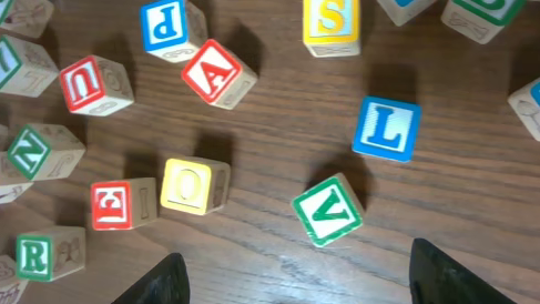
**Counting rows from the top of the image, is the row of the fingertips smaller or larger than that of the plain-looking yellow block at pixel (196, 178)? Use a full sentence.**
The row number is larger for the fingertips.

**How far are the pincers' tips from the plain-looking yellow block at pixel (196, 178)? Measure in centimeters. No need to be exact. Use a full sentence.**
The Euclidean distance from the gripper fingertips to the plain-looking yellow block at pixel (196, 178) is 13 cm.

